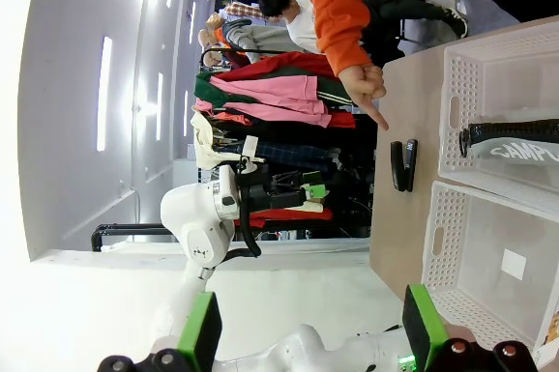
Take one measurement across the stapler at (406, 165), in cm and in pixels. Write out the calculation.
Real span ≈ 5.5 cm
Opposite edges: (391, 164), (415, 166)
Span in pixels = √((415 − 391)² + (166 − 164)²) = 24 px
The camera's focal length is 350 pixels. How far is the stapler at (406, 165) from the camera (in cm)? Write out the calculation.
Distance from the camera = focal length × real span / span in pixels = 350 × 5.5 / 24 = 80.2 cm
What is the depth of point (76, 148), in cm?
238.5
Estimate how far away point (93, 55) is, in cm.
251.0
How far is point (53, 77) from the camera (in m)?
1.90
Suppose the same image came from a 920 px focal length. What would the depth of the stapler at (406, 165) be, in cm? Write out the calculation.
Distance from the camera = focal length × real span / span in pixels = 920 × 5.5 / 24 = 210.8 cm
